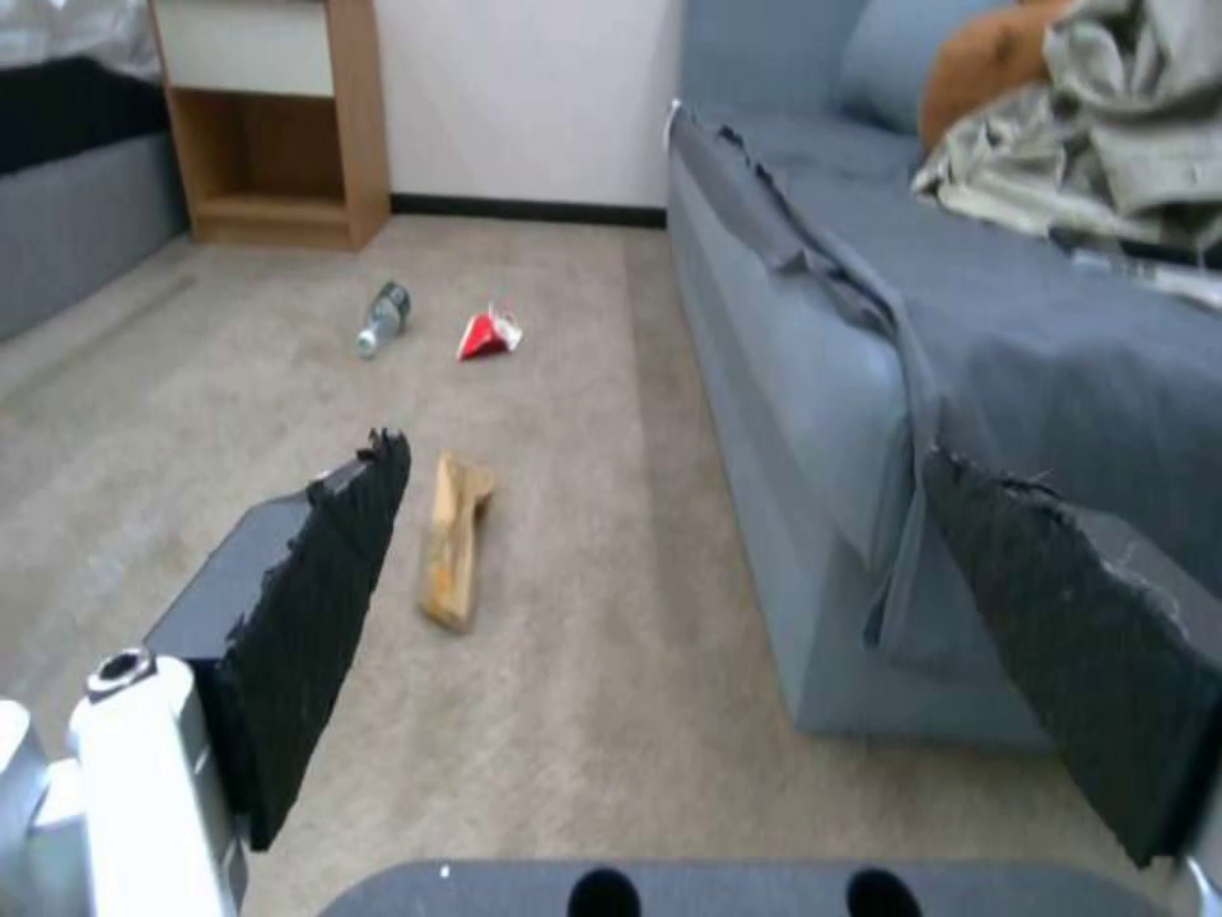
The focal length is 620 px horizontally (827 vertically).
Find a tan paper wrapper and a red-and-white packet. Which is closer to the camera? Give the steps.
Tan paper wrapper: pixel (453, 555), depth ≈ 65.2 cm
Red-and-white packet: pixel (488, 334), depth ≈ 115.6 cm
Depths: 65.2 < 115.6
Closer to the camera: tan paper wrapper
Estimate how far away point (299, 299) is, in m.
1.299
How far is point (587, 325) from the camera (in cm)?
128.4
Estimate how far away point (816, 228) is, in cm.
58.5
